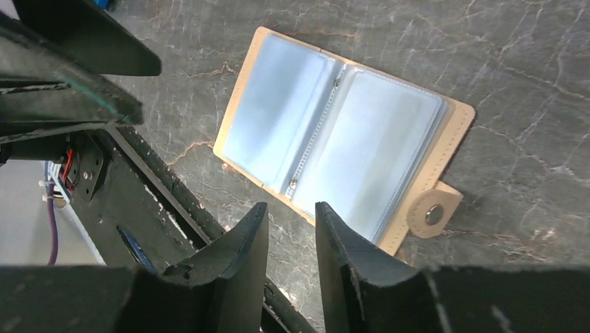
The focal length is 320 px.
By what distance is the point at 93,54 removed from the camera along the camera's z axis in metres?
0.209

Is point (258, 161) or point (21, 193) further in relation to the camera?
point (21, 193)

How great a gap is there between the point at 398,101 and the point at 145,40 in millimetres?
274

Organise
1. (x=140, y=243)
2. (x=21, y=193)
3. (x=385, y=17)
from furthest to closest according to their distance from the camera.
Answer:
(x=21, y=193), (x=140, y=243), (x=385, y=17)

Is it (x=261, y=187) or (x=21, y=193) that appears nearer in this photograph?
(x=261, y=187)

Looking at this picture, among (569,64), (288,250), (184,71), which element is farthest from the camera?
(184,71)

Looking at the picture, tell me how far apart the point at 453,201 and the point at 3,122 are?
220 millimetres

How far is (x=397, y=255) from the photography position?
0.184 m

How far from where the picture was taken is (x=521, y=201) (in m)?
0.153

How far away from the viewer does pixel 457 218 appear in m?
0.167

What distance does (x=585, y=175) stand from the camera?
0.140m

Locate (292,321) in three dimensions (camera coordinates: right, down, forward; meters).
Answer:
(-0.002, 0.111, 0.228)

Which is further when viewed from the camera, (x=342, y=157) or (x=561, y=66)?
(x=342, y=157)

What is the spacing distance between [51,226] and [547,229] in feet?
1.657

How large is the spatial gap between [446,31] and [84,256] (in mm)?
439

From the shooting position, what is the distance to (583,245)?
14.0 cm

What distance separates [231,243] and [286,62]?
16.1 centimetres

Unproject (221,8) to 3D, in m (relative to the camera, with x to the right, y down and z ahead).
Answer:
(-0.061, -0.131, 0.268)

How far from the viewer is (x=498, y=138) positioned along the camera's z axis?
0.159 m

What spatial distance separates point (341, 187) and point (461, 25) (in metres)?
0.108

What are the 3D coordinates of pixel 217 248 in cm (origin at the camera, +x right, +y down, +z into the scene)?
(-2.2, 2.3, 9.0)

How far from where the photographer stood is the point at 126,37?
21.1cm

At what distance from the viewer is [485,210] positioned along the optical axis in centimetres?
16.1
